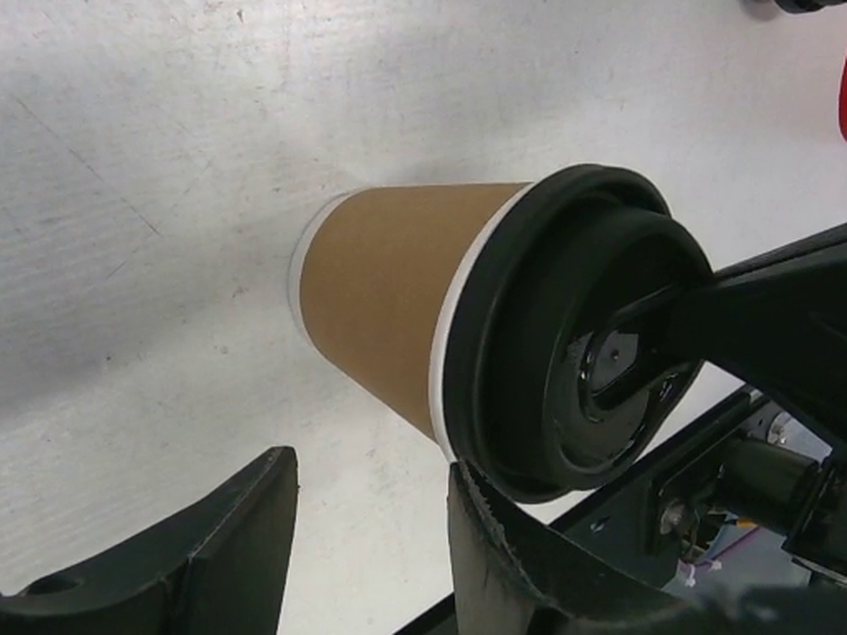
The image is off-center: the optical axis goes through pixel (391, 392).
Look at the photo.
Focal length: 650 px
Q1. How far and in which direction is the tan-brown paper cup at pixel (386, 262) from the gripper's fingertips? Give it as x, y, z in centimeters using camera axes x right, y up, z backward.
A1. (0.3, 5.2, -2.4)

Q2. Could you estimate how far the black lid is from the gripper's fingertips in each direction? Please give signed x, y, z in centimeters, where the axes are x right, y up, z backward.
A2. (4.9, 5.0, 0.7)

